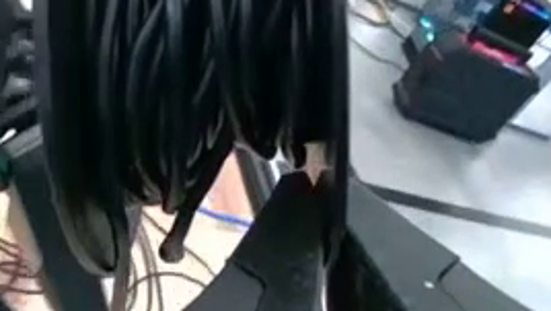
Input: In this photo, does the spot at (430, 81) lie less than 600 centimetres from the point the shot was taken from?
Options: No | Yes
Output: Yes
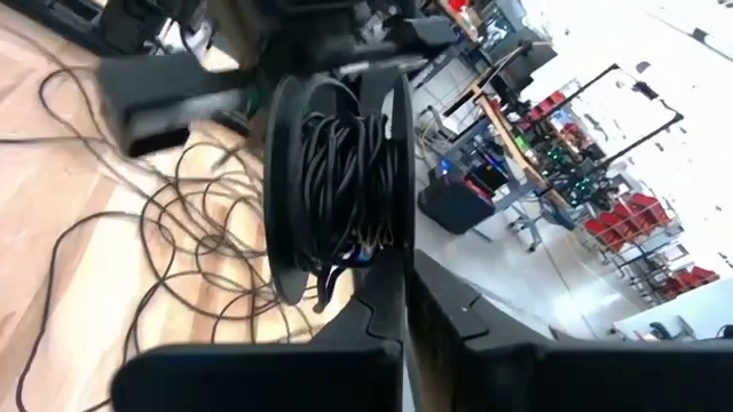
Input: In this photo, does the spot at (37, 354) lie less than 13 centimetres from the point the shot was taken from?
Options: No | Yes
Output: No
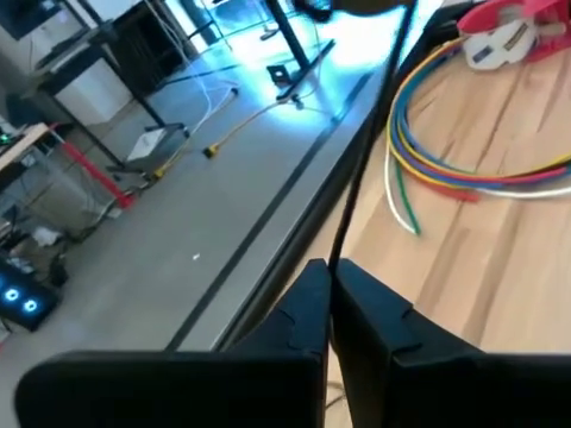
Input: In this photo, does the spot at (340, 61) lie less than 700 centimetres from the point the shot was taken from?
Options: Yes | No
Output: Yes
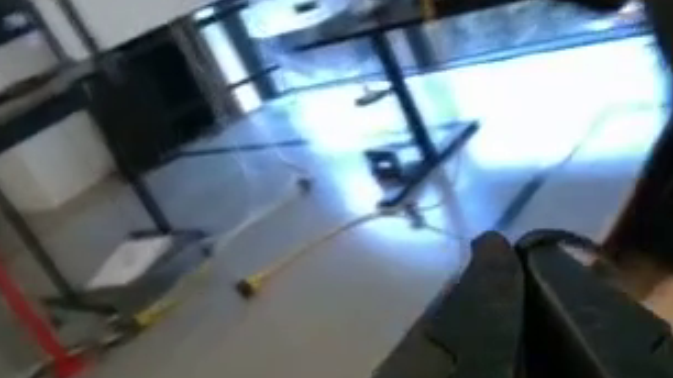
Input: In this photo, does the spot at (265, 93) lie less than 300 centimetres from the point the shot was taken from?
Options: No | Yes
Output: No
